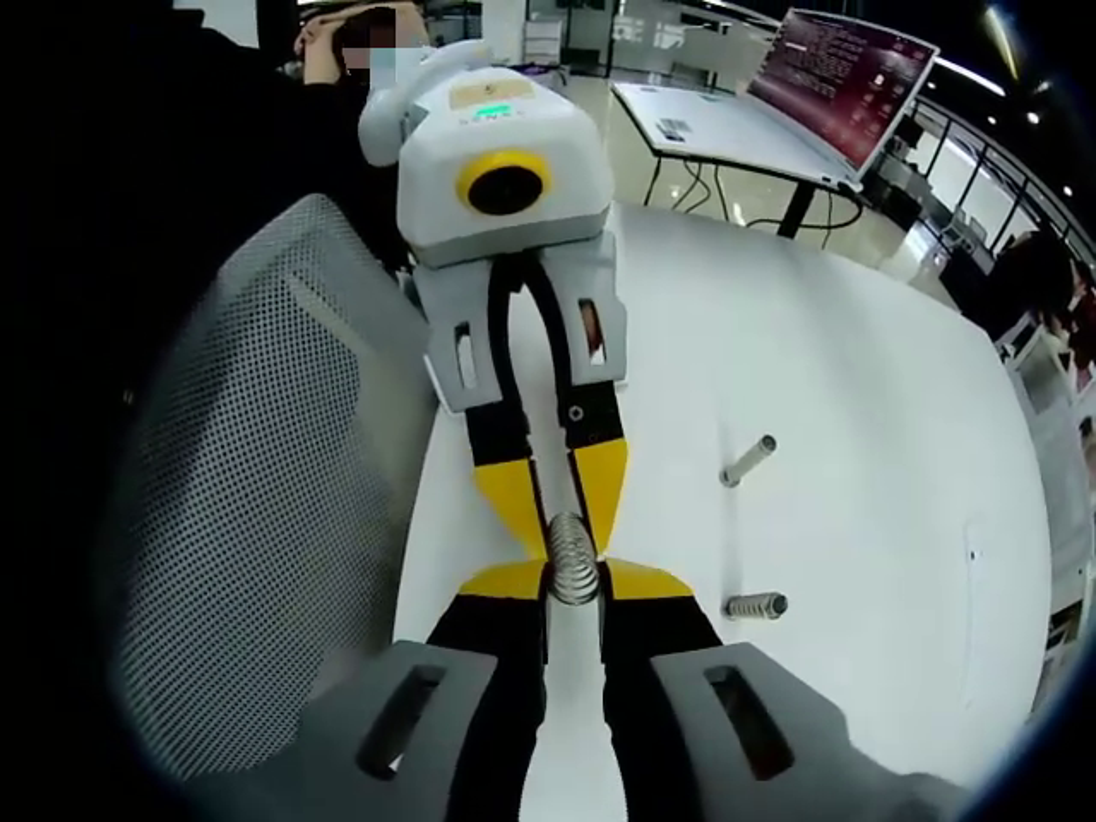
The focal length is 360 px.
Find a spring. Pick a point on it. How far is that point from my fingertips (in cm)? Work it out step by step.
Where the fingertips would meet: pixel (572, 570), depth ≈ 12.5 cm
Spring: pixel (572, 555), depth ≈ 12.1 cm
Ahead = object depth − fingertip depth = 12.1 − 12.5 = -0.4 cm
Right of the fingertips ≈ 0.0 cm
Down from the fingertips ≈ -0.8 cm
Total distance = √(ahead² + right² + down²) = √((-0.4)² + 0.0² + (-0.8)²) = 0.9 cm
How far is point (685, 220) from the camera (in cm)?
42.7
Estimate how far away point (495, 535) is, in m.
0.215
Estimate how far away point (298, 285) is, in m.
0.164
